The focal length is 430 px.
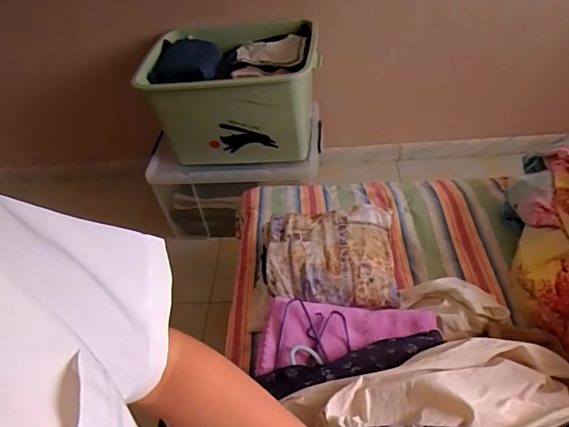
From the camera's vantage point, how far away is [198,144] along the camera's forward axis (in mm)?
1533

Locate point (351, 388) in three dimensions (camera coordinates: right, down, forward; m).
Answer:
(0.104, 0.275, 0.672)

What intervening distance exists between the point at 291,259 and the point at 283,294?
0.076 m

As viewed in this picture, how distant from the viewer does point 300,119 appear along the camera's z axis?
1.409 metres

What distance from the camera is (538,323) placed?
0.840 m

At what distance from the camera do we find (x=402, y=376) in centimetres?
67.3

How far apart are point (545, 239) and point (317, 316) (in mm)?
517

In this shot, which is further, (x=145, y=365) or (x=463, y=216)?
(x=463, y=216)

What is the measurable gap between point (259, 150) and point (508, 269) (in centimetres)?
89.5

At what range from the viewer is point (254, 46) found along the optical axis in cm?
161.2

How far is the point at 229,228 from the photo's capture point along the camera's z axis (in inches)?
70.24

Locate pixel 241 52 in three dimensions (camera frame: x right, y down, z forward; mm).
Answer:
(-161, -605, 1612)

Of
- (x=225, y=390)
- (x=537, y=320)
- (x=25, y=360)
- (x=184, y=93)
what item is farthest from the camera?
(x=184, y=93)

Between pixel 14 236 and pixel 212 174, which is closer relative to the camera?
pixel 14 236

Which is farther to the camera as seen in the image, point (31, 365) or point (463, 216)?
point (463, 216)

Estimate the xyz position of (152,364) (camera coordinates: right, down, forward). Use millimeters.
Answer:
(-107, 122, 349)

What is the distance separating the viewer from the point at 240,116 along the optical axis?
1418mm

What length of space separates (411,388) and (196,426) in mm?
394

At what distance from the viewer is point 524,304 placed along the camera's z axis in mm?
880

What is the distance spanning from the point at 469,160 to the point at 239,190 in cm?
111.4

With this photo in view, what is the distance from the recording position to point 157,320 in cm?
35.8

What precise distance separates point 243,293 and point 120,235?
2.240 ft

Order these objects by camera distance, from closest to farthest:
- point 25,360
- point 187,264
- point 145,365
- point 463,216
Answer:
1. point 25,360
2. point 145,365
3. point 463,216
4. point 187,264
